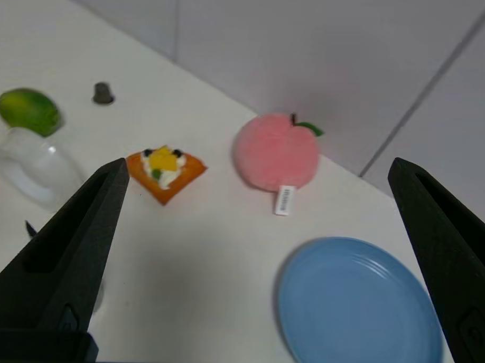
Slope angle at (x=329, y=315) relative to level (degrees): 0
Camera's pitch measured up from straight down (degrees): 39
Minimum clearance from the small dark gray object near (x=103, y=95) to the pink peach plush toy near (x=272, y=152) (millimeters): 219
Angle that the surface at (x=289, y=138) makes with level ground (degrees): 8
